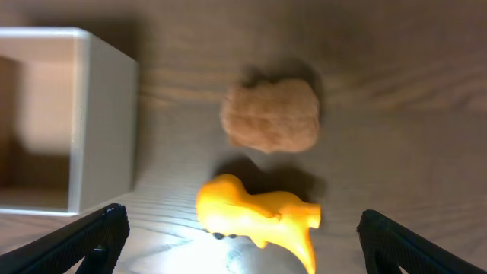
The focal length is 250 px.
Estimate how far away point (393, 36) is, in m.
0.310
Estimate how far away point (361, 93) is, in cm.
31.2
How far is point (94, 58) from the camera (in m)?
0.258
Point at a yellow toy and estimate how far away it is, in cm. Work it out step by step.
Position in the image: (271, 217)
Endpoints: (200, 191), (310, 237)
Apparent size = √((310 − 200)² + (237 − 191)²) = 119 px
True size ≈ 12.8 cm
Depth = focal length × true size / apparent size = 250 × 12.8 / 119 = 26.9 cm
